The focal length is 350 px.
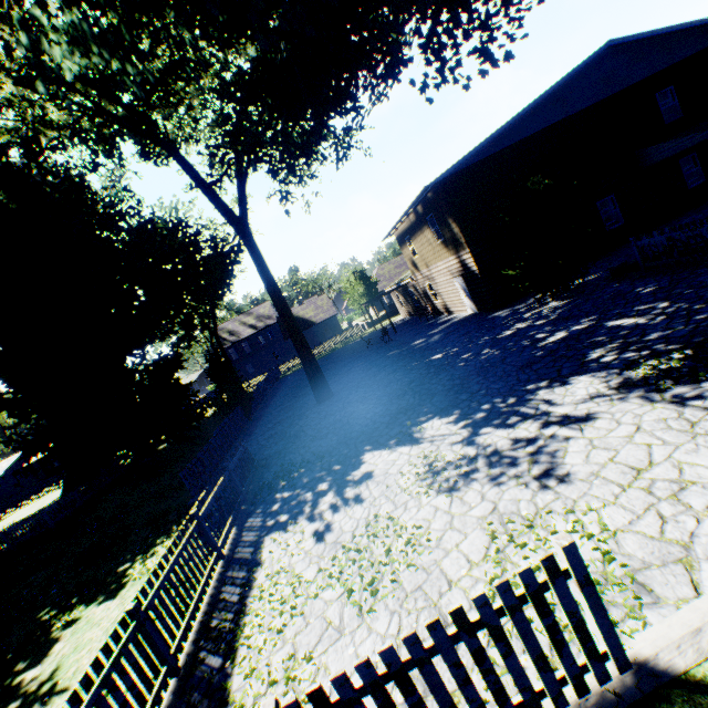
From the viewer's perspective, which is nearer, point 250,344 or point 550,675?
point 550,675

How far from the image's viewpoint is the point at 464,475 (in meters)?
6.34

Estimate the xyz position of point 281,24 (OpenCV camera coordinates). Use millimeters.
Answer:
(-1342, -6094, 6555)

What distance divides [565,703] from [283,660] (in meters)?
3.28

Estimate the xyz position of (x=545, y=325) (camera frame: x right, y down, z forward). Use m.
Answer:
(6.50, -0.96, 11.98)

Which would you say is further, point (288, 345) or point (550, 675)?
point (288, 345)

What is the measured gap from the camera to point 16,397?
21.4 m

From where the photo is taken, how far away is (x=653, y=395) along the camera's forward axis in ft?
19.3

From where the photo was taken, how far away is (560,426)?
6324 mm

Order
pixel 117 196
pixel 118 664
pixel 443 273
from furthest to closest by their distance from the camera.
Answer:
pixel 117 196 → pixel 443 273 → pixel 118 664

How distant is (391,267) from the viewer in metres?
66.6

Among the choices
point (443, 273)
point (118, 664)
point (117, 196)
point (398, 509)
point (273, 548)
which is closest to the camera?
point (118, 664)

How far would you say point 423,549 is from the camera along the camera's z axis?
5.14 metres

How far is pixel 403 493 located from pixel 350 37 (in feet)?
45.2

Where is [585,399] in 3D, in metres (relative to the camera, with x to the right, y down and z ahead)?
(4.40, 0.87, 6.72)

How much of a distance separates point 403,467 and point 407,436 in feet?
4.74

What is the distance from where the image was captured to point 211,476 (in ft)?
46.5

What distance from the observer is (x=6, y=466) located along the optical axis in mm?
54281

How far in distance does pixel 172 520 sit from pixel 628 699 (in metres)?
12.3

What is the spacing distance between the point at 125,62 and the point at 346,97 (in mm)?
5818

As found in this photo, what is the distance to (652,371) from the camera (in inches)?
256

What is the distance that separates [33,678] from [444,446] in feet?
30.4
